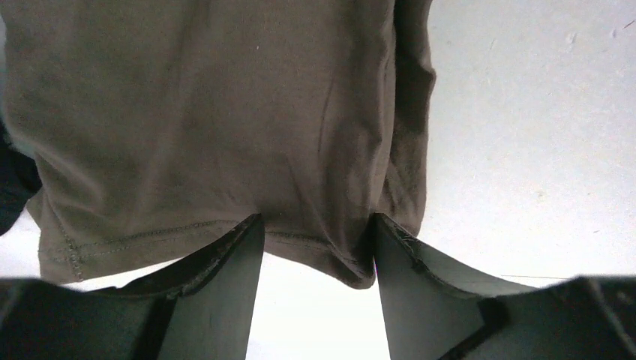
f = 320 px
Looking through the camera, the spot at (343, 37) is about 11.1 centimeters away.
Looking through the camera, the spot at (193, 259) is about 9.1 centimeters away.
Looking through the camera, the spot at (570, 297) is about 3.6 centimeters away.
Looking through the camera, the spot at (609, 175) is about 14.6 centimeters away.
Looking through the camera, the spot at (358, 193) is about 12.8 centimeters away.
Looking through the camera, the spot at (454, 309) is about 5.9 centimeters away.
